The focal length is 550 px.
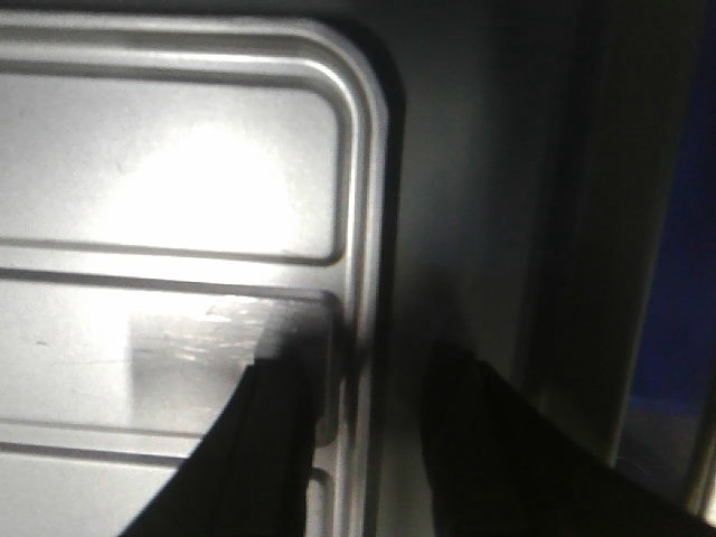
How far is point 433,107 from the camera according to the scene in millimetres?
102

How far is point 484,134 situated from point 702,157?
1.70 inches

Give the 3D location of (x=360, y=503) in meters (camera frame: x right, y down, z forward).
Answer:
(0.001, 0.057, 0.125)

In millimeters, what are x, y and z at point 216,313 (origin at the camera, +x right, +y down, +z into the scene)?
(-27, 12, 105)

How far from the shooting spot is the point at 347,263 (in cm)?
10.2

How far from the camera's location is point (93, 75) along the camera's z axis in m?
0.095

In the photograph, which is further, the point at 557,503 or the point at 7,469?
the point at 7,469

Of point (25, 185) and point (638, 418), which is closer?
point (25, 185)

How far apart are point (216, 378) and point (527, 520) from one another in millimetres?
65

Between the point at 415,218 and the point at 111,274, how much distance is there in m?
0.059

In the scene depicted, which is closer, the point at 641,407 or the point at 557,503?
the point at 557,503

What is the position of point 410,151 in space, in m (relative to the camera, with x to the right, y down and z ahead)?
(0.010, -0.019, 0.105)

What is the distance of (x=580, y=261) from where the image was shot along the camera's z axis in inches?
4.41

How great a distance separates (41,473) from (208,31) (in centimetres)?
9.5

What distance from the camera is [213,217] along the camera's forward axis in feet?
0.329

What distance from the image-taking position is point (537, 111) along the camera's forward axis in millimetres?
103

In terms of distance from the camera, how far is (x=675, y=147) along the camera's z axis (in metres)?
0.105

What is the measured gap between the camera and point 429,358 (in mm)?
117

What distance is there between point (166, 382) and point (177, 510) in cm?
4.5

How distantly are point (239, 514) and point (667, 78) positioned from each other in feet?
0.331

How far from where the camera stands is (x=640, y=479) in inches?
5.24

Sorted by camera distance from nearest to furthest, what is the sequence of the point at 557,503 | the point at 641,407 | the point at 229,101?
the point at 557,503 < the point at 229,101 < the point at 641,407

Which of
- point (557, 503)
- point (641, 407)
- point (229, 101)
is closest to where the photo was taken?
point (557, 503)
